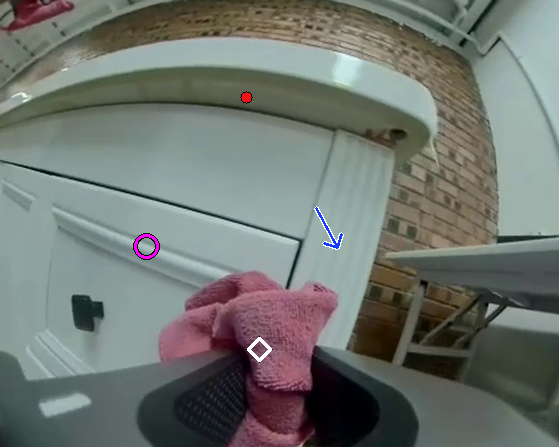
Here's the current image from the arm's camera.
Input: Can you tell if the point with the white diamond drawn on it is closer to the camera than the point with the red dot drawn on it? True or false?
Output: true
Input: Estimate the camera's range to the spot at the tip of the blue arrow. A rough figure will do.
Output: 5 inches
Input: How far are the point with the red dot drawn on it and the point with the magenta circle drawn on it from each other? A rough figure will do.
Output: 5 inches
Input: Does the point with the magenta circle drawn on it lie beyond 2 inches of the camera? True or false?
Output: true
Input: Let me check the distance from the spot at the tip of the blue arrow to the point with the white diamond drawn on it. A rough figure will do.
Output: 3 inches
